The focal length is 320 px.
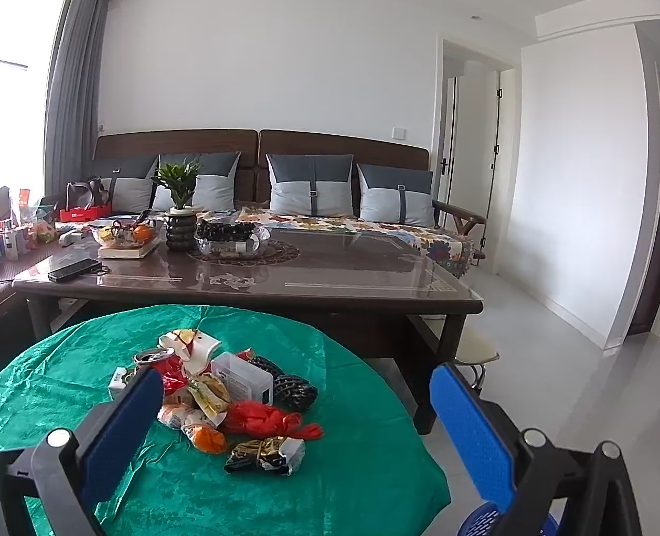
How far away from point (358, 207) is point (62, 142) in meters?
2.210

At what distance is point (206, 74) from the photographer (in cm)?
192.8

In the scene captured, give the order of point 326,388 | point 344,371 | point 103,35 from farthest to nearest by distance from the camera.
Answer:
point 103,35 > point 344,371 > point 326,388

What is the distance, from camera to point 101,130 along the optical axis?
189.3cm

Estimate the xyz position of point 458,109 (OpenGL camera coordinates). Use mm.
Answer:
(1479, 1770, -3103)

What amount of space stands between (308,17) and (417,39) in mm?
879

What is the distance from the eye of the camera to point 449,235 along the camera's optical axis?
2.003 metres

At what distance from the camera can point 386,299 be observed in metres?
0.747

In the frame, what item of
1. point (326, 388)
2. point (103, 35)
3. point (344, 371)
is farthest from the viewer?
point (103, 35)

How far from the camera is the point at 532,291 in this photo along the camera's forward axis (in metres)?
2.337

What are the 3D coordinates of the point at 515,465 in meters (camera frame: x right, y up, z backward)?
(0.049, -0.049, -0.060)

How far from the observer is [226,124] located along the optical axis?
2.080 meters

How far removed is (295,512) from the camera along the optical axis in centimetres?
25.6

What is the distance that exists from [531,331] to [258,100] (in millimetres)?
2408

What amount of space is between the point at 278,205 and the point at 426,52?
1.775 meters

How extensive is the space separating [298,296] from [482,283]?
2.248 meters

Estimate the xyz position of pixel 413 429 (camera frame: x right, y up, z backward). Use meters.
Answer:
(0.120, -0.220, -0.395)

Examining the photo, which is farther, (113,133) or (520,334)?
(113,133)

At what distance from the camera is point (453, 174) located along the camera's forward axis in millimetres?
3338

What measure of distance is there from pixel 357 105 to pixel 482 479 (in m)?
2.477

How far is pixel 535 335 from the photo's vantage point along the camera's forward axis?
167.8cm

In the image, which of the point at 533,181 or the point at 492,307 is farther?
the point at 533,181

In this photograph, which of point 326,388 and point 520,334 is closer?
point 326,388
